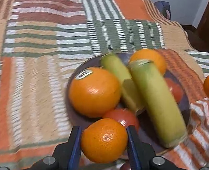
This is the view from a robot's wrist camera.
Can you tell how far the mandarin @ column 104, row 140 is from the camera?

around 99 mm

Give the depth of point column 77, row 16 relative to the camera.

around 391 mm

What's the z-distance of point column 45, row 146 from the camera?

around 179 mm

